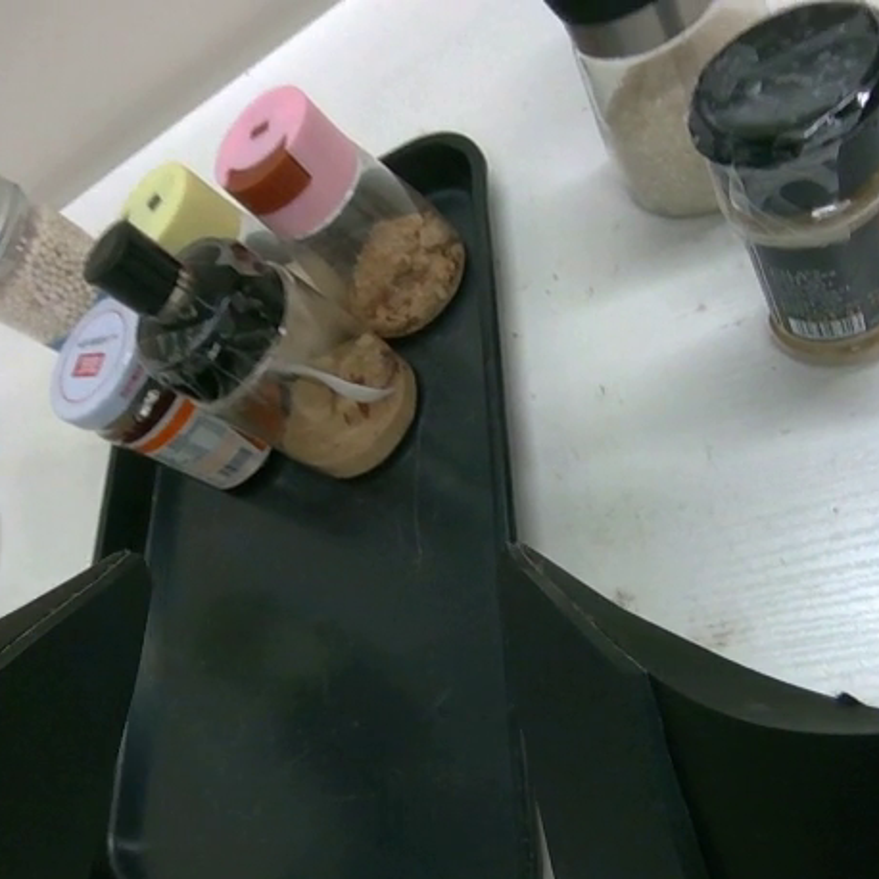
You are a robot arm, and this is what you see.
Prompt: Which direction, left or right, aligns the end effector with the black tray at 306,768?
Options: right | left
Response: left

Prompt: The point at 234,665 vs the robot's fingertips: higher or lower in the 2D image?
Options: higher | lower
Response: lower

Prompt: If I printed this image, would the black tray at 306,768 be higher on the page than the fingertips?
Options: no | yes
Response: no

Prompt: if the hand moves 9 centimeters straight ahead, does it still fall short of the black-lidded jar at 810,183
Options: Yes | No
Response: No

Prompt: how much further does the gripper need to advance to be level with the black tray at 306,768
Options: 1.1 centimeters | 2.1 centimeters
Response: 2.1 centimeters

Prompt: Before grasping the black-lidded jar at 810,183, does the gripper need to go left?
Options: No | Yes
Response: No

